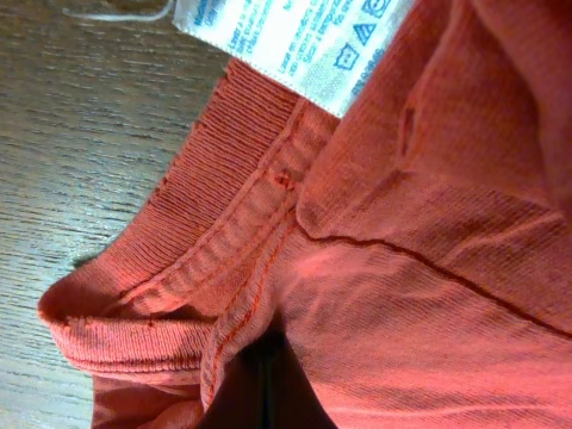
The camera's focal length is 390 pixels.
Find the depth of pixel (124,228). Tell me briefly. About 8.9 cm.
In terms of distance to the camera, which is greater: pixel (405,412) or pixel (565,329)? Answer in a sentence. Pixel (405,412) is more distant.
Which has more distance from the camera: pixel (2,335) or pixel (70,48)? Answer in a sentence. Pixel (2,335) is further away.
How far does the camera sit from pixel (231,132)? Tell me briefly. Maybe 7.2 cm.
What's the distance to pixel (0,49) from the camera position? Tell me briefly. Depth: 7.2 cm.
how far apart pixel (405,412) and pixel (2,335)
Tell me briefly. Roughly 12.4 cm in a straight line.
